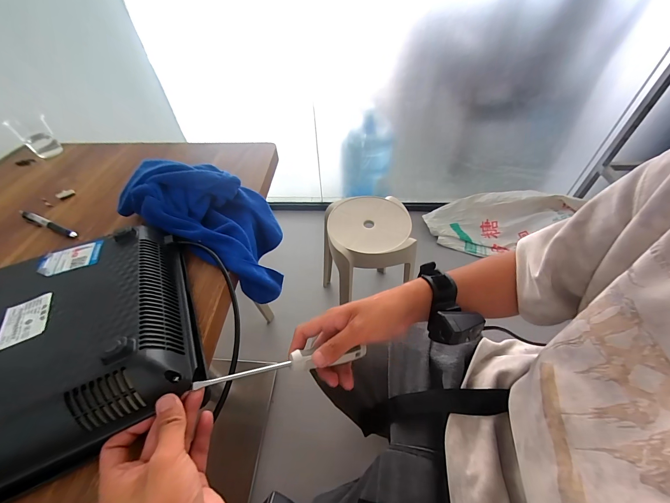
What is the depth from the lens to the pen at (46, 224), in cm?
47.5
